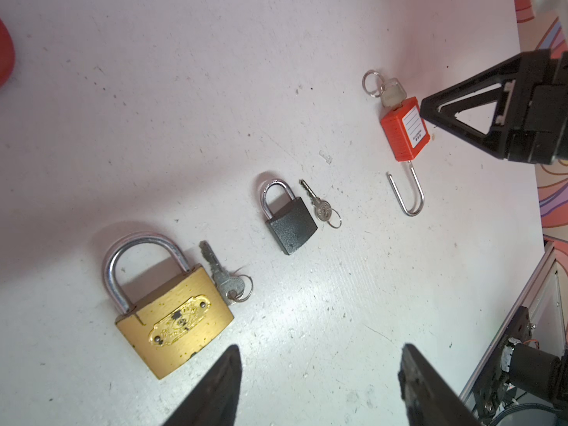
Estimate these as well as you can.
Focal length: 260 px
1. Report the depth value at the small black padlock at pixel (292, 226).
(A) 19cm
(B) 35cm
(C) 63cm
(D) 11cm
(A) 19cm
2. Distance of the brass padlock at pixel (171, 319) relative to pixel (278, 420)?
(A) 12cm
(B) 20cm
(A) 12cm
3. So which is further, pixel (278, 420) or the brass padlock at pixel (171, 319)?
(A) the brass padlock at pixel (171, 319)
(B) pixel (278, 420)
(B) pixel (278, 420)
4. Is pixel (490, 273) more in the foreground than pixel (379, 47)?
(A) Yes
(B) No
(B) No
